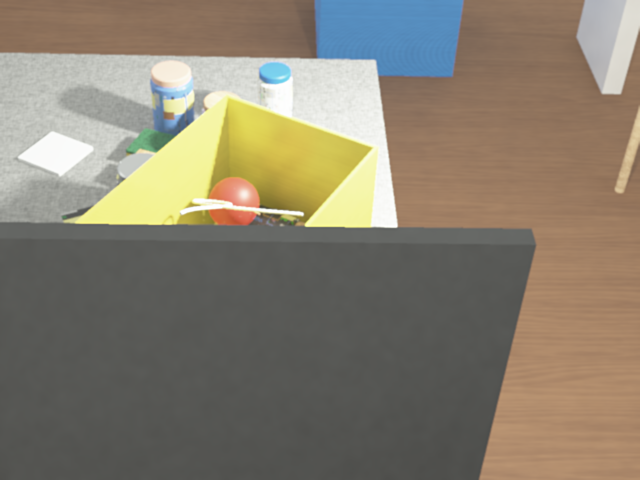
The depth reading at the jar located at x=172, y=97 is 1.7 m.
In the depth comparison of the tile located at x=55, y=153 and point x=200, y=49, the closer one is the tile located at x=55, y=153.
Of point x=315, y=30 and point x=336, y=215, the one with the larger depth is point x=315, y=30.
